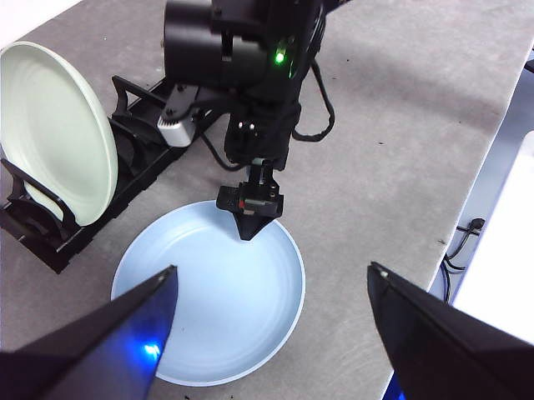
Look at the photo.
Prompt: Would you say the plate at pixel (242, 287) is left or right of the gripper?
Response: Left.

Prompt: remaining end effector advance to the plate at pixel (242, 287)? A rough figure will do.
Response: About 9 in.

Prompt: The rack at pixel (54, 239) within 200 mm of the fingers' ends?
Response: Nope.

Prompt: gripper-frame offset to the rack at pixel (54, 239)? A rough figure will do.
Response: Left by 10 in, down by 5 in, forward by 11 in.

